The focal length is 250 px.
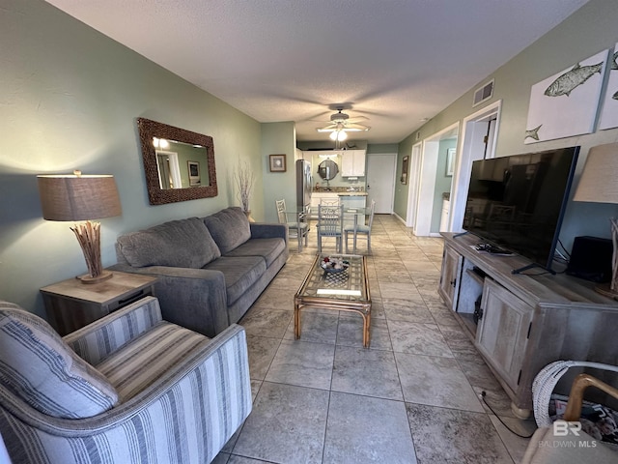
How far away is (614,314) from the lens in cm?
115

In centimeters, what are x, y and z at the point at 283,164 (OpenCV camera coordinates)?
(-51, -133, 491)

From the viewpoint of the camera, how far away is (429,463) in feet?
3.75

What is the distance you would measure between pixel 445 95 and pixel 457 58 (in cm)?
108

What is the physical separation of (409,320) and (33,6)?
3.42 m

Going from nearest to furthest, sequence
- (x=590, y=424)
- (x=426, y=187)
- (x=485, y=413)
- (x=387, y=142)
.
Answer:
1. (x=590, y=424)
2. (x=485, y=413)
3. (x=426, y=187)
4. (x=387, y=142)

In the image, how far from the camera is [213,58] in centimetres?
225

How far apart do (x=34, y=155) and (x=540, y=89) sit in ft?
11.4

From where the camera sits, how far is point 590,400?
1274 mm

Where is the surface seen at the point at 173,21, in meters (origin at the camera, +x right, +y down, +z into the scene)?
(-0.94, -1.45, 1.72)

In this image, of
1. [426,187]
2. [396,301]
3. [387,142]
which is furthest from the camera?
[387,142]

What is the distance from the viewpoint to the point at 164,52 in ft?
7.08

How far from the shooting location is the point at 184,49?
6.89 ft

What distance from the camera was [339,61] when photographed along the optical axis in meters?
2.29

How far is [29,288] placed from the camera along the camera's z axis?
152 cm

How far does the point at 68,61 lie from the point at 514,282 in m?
3.10

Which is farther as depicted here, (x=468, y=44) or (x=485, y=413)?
(x=468, y=44)

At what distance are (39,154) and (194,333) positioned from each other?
1.47m

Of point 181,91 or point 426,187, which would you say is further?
point 426,187

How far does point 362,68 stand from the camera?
2.43 m

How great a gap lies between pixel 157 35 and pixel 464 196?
11.9 feet

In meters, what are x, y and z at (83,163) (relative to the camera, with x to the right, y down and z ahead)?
(-1.62, -0.49, 1.79)

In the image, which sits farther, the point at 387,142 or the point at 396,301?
the point at 387,142
